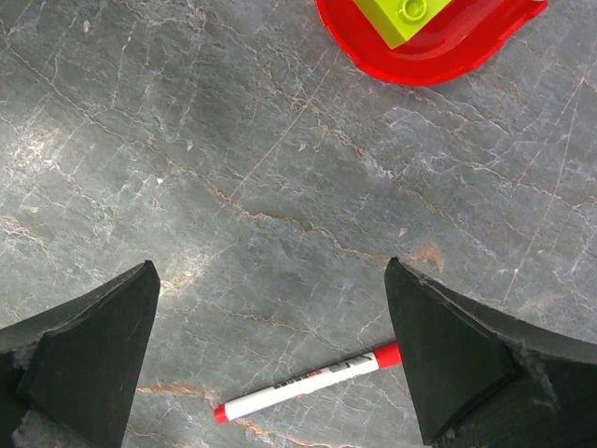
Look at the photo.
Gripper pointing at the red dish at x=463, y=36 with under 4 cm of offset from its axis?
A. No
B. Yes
A
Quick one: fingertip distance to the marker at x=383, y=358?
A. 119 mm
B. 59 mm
A
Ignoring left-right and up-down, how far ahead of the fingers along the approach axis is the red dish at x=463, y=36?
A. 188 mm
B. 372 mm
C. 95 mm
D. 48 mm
C
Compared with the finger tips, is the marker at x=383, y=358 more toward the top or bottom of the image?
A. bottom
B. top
A
